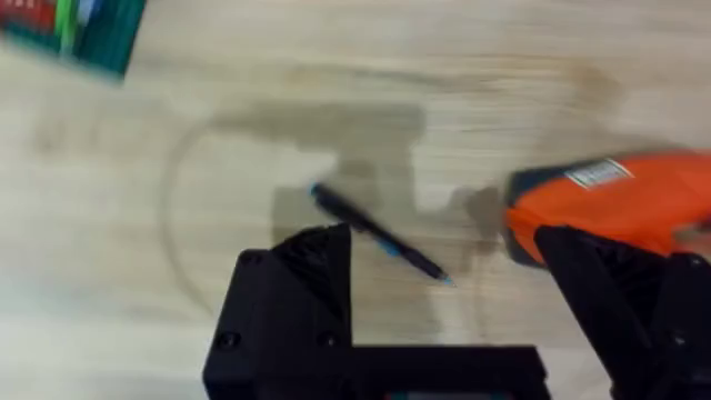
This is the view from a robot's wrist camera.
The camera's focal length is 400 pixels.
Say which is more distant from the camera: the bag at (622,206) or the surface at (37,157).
The surface at (37,157) is more distant.
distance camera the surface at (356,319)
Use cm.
The camera is 34.5 cm from the surface at (356,319).
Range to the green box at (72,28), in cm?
It's 29.5 cm away.
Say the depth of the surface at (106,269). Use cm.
Somewhere near 33.1 cm.
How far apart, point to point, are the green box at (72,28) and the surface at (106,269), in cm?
~18.5 cm
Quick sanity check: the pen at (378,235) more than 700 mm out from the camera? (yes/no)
No.
